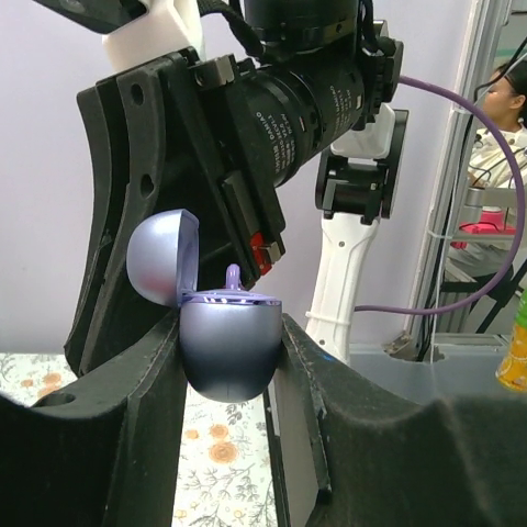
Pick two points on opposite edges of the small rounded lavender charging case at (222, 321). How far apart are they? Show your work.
Actual size ≈ 5.2 cm
Endpoints: (159, 214), (263, 390)
Apparent size = √((263 - 159)² + (390 - 214)²) = 204 px
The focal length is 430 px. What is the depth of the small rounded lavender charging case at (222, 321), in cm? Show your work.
Depth = focal length × actual size / apparent size = 430 × 5.2 / 204 = 11.0 cm
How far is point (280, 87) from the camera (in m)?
0.21
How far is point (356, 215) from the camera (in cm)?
50.3
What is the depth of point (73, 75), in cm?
66.5
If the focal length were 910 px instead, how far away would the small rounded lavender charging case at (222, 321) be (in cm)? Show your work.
Depth = focal length × actual size / apparent size = 910 × 5.2 / 204 = 23.2 cm
